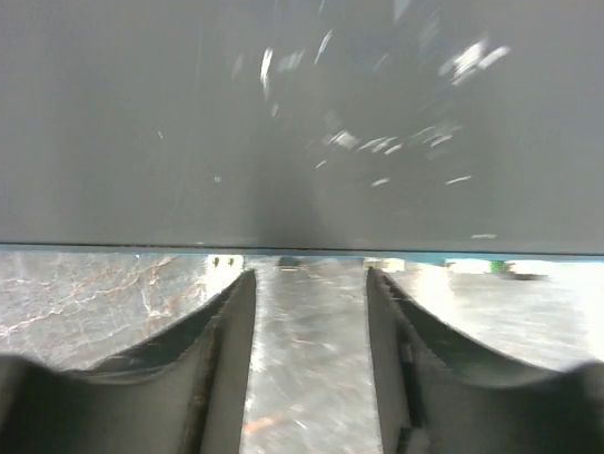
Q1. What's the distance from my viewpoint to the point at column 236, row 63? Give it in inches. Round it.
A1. about 7 inches

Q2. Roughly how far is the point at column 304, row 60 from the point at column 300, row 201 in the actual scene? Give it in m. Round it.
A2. about 0.06 meters

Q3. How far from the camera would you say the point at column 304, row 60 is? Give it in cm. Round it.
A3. about 17 centimeters

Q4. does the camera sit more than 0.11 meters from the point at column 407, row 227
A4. yes

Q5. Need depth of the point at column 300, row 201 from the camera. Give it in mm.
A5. about 173 millimeters

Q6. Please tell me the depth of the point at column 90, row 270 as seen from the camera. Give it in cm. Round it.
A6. about 22 centimeters

